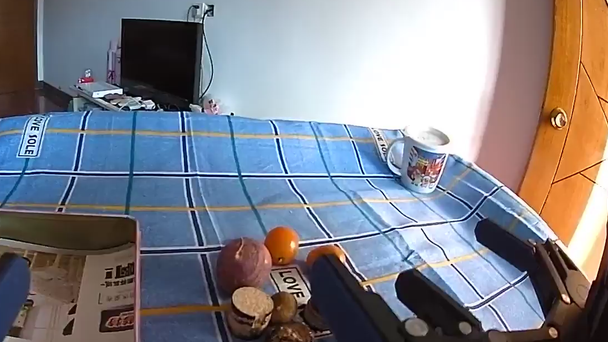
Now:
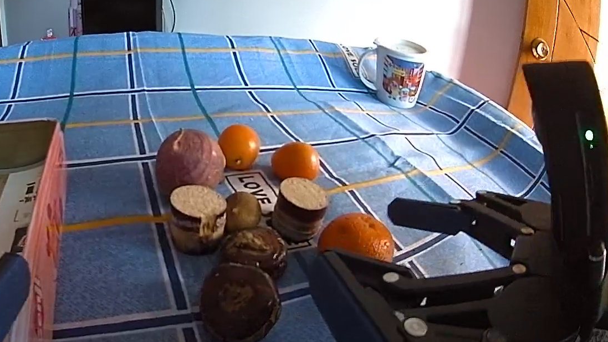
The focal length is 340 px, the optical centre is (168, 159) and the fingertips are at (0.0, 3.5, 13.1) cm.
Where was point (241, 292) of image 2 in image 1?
out of view
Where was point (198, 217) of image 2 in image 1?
[253, 315]
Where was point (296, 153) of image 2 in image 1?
[328, 255]
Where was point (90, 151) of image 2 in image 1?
[155, 238]
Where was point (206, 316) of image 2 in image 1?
out of view
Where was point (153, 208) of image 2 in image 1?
[212, 298]
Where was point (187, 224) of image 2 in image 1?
[244, 319]
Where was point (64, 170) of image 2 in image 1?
[138, 259]
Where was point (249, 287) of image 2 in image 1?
out of view
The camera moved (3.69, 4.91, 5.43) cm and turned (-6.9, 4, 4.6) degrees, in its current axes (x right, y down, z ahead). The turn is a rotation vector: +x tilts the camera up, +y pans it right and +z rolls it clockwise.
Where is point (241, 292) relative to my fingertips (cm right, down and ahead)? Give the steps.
Match in image 1: out of view, so can't triangulate
Estimated depth ≈ 14.1 cm
Right of the camera ≈ 3.3 cm
Down from the camera ≈ 5.9 cm
From the fingertips = (right, down, depth) - fingertips = (3.3, 5.9, 14.1) - (0.0, 3.5, 13.1) = (3.3, 2.4, 1.0) cm
Between the fingers? no
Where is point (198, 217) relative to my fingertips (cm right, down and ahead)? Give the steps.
Match in image 1: (253, 315)
Lens distortion: too large to triangulate
Estimated depth ≈ 18.1 cm
Right of the camera = (x - centre x) * depth / focal length = (198 - 168) * 18.1 / 340 = 1.6 cm
Down from the camera = (y - centre y) * depth / focal length = (217 - 159) * 18.1 / 340 = 3.1 cm
From the fingertips = (right, down, depth) - fingertips = (1.6, 3.1, 18.1) - (0.0, 3.5, 13.1) = (1.6, -0.4, 5.0) cm
Between the fingers? no
